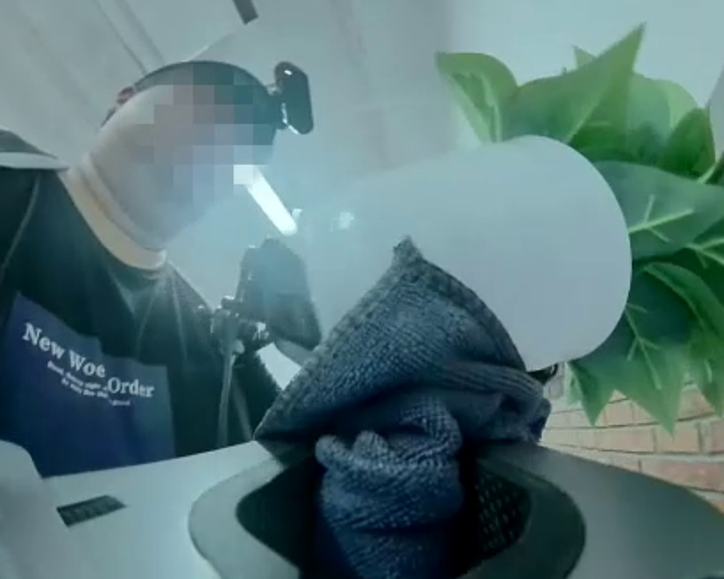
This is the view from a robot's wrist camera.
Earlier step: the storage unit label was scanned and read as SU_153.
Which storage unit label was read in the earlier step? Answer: SU_153
Estimate the distance that separates the bunched grey-blue cloth at pixel <399, 420> and pixel <204, 331>. Answer: Around 28.3 centimeters.
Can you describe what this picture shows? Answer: A person with a blurred face and a head-mounted device stands at the left, while a dark blue-grey cloth is bunched up in front of the camera, with a pale rounded object and green leaves behind it.
Could you estimate how far the bunched grey-blue cloth at pixel <399, 420> is from the camera? Answer: Its depth is about 7.5 centimeters.
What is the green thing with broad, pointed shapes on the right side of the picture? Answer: It is a plant with large green leaves.
Pixel <484, 355> or pixel <204, 331>: which one is nearer the camera? Answer: Pixel <484, 355> is the nearer one.
Estimate how far from the lens pixel <477, 427> is. Answer: Maybe 7.7 centimeters.
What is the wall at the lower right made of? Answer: Reddish brick
